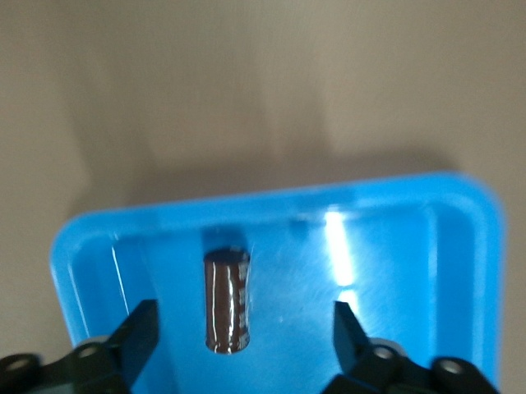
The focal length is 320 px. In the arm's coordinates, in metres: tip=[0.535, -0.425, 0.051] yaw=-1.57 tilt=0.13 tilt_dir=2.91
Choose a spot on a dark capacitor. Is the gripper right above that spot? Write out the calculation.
Dark capacitor: pixel (225, 300)
Where the gripper would land: (251, 285)
Error right in the picture ≈ -0.014 m
Error up in the picture ≈ -0.002 m
Picture right, in the arm's axes = (cos(yaw), sin(yaw)) = (cos(-1.57), sin(-1.57)) = (0.001, -1.000)
Picture up, in the arm's axes = (-sin(yaw), cos(yaw)) = (1.000, 0.001)
Move = error right × picture right + error up × picture up = -0.014 × (0.001, -1.000) + (-0.002) × (1.000, 0.001) = (-0.002, 0.014) m
New position = tip + move = (0.535, -0.425) + (-0.002, 0.014) = (0.533, -0.411) m
Length of the move = √((-0.002)² + 0.014²) = 0.014 m
Lined up (within 0.02 m)? 0.014 < 0.02, so yes
